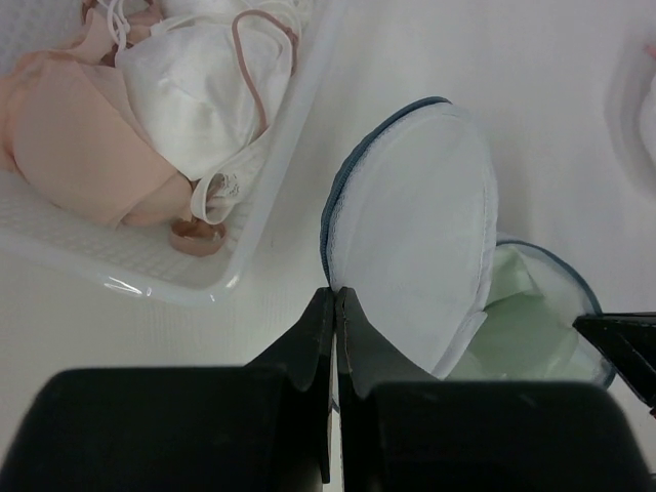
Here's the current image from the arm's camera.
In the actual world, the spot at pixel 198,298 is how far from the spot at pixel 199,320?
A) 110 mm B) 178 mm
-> A)
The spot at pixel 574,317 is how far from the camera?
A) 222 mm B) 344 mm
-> B)
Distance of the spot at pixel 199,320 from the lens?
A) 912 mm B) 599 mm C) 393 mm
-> C)
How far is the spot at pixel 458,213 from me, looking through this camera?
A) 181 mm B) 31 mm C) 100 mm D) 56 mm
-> A)
